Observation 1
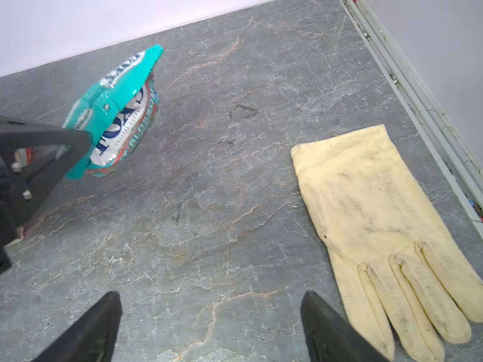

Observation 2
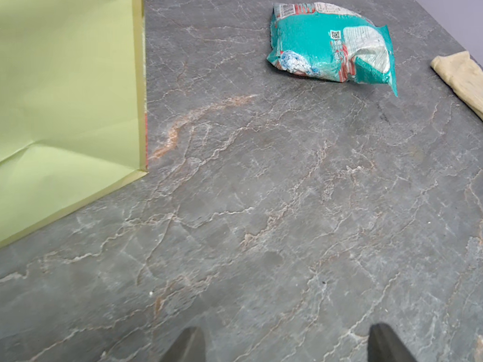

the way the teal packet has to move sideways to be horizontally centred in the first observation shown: right.
